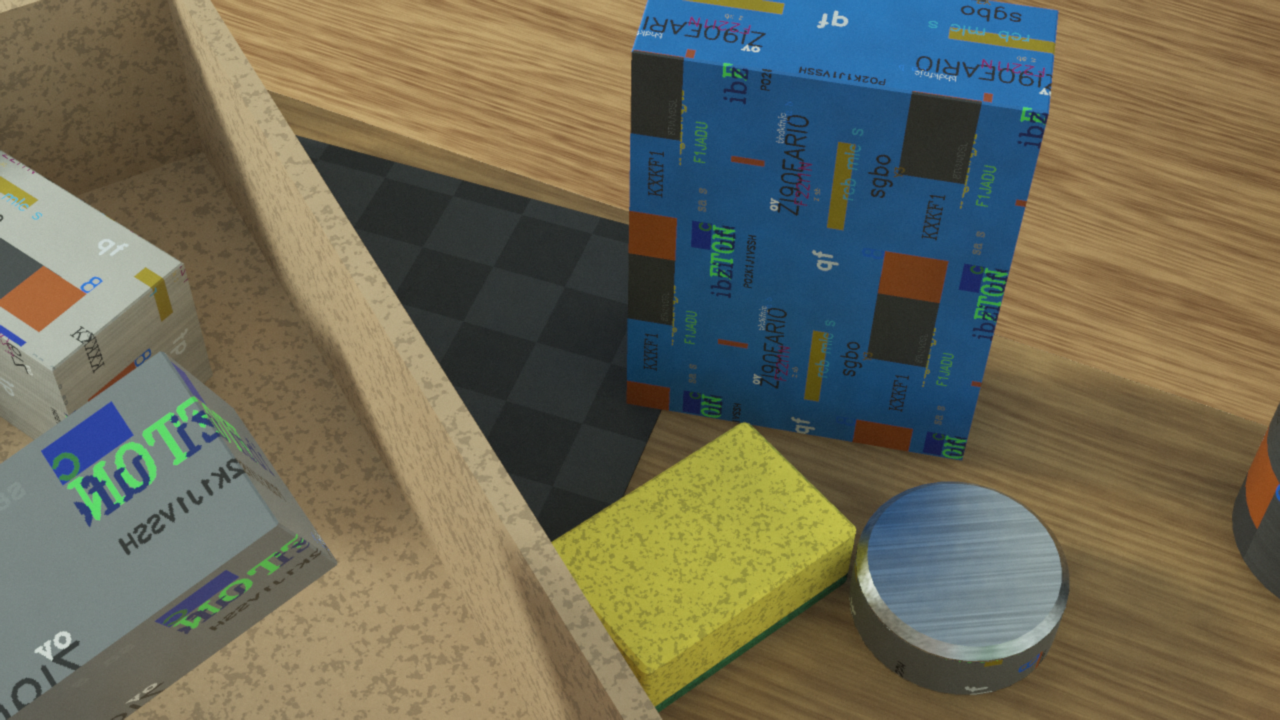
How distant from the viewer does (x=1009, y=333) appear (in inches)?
69.48

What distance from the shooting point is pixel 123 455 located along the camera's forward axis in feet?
1.858

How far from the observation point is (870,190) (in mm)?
694

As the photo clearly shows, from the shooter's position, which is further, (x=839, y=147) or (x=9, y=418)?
(x=9, y=418)

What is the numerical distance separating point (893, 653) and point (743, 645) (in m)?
0.060

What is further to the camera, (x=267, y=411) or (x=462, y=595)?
(x=267, y=411)

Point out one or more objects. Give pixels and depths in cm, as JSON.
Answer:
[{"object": "box", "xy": [829, 209], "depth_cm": 70.6}]

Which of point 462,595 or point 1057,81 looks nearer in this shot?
point 462,595

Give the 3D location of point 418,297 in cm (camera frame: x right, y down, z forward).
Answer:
(-10.3, -2.9, 86.3)

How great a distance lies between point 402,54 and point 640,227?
1327 millimetres

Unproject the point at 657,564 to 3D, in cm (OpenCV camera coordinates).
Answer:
(0.7, 8.0, 72.5)

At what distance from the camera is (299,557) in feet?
1.946

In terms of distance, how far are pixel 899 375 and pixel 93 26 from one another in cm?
39.3

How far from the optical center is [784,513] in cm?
74.1

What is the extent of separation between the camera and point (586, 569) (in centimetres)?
72.3

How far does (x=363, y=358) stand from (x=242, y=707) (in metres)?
0.146

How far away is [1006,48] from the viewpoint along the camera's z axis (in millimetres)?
669

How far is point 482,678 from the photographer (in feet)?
2.402
